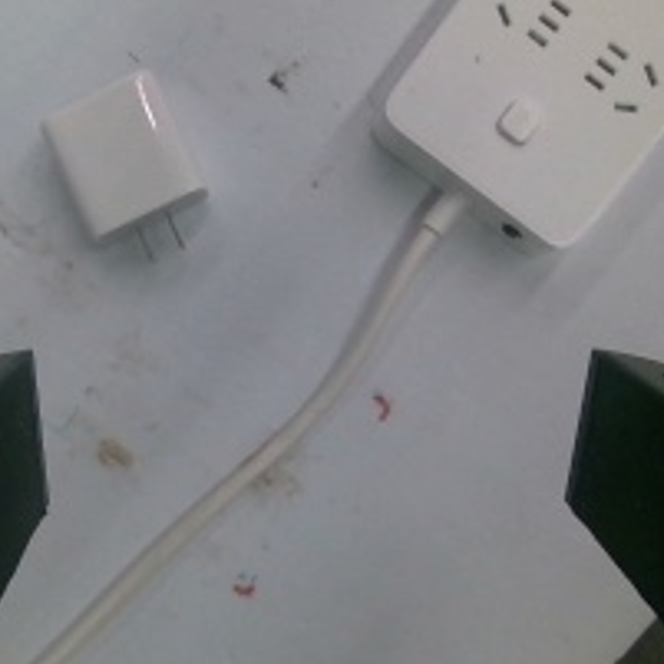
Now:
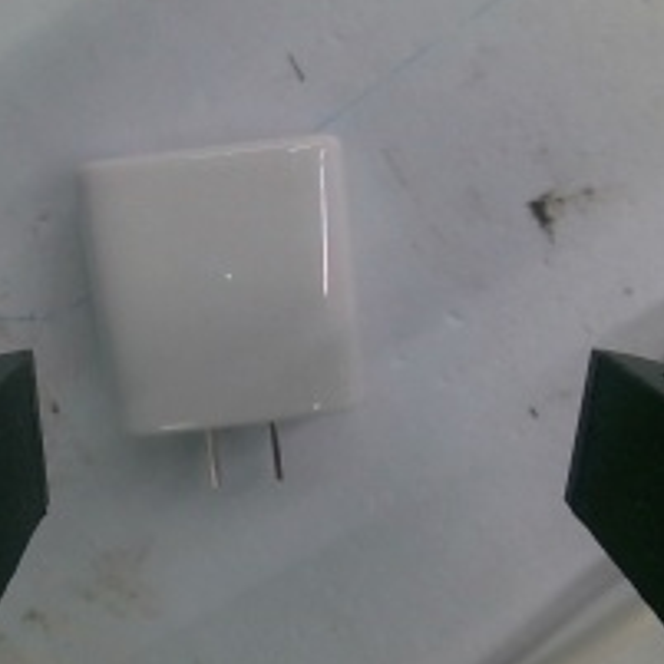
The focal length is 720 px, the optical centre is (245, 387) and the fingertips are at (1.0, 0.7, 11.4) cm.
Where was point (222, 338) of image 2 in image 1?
[123, 175]
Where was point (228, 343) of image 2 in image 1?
[126, 176]
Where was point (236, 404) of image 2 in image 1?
[138, 202]
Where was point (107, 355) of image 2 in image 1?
[76, 203]
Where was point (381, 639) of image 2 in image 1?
[283, 342]
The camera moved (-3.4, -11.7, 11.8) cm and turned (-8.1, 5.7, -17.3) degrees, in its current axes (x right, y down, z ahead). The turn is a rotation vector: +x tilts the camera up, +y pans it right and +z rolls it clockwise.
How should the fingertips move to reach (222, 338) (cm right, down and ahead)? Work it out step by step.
Match in image 1: (123, 175)
Lens distortion: small
With the camera's turn undone = (123, 175) rotated by (8.1, -5.7, 17.3) degrees = (130, 14)
Disparity in y = 14 - 338 = -324 px
Pixels from centre = 14 - 387 = -373 px
Depth = (focal length * move down - pixels from centre * move ahead) / disparity = (720 * (-11.7) - (-373) * 11.8) / (-324) = (-8424 - (-4401.4)) / (-324) = -4022.6 / (-324) = 12.4 cm
Right of the camera = (x - centre x) * depth / focal length = (222 - 245) * 12.4 / 720 = -0.4 cm
Down from the camera = (y - centre y) * depth / focal length = (338 - 387) * 12.4 / 720 = -0.8 cm
Offset = (right, down, depth) - fingertips = (-0.4, -0.8, 12.4) - (1.0, 0.7, 11.4) = (-1.4, -1.5, 1.0) cm
Would the fingertips close on that exact spot? maybe
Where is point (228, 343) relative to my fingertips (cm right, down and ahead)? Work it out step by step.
Match in image 1: (126, 176)
Lens distortion: small
With the camera's turn undone = (126, 176) rotated by (8.1, -5.7, 17.3) degrees = (133, 17)
Disparity in y = 17 - 343 = -326 px
Pixels from centre = 17 - 387 = -370 px
Depth = (focal length * move down - pixels from centre * move ahead) / disparity = (720 * (-11.7) - (-370) * 11.8) / (-326) = (-8424 - (-4366)) / (-326) = -4058 / (-326) = 12.4 cm
Right of the camera = (x - centre x) * depth / focal length = (228 - 245) * 12.4 / 720 = -0.3 cm
Down from the camera = (y - centre y) * depth / focal length = (343 - 387) * 12.4 / 720 = -0.8 cm
Offset = (right, down, depth) - fingertips = (-0.3, -0.8, 12.4) - (1.0, 0.7, 11.4) = (-1.3, -1.5, 1.0) cm
Would the fingertips close on that exact spot? maybe
